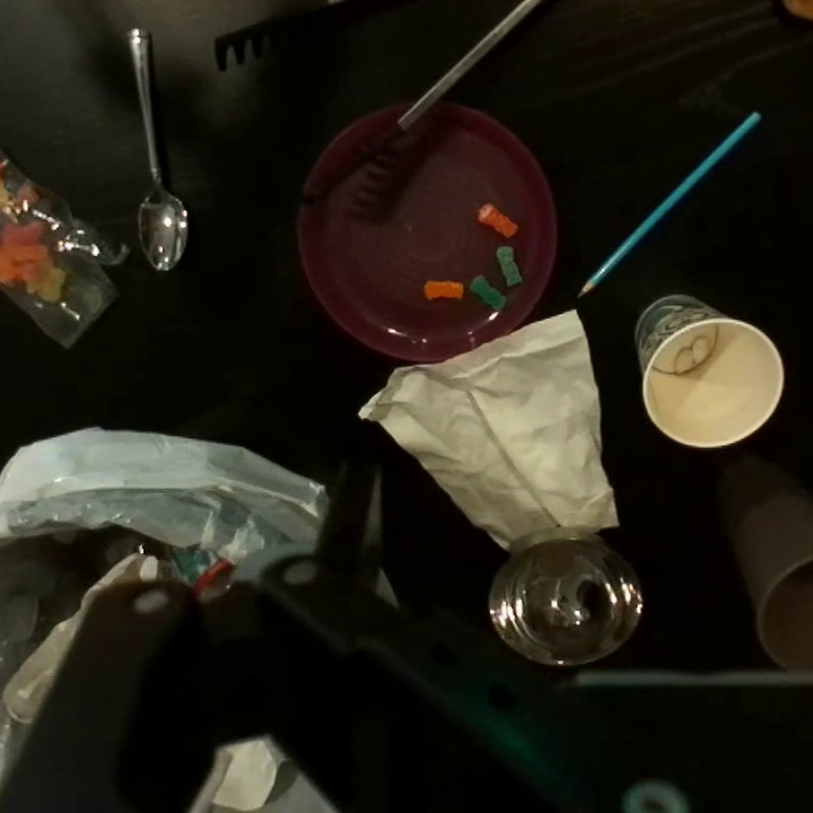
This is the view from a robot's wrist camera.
[INFO] width of the plate: 18.6 centimetres
[INFO] the plate observed depth: 61.5 centimetres
[INFO] depth of the metal spoon: 60.5 centimetres
[INFO] the crumpled napkin depth (from camera): 66.0 centimetres
[INFO] the crumpled napkin seen at (506, 430) / the metal spoon seen at (163, 226) distance: 30.1 centimetres
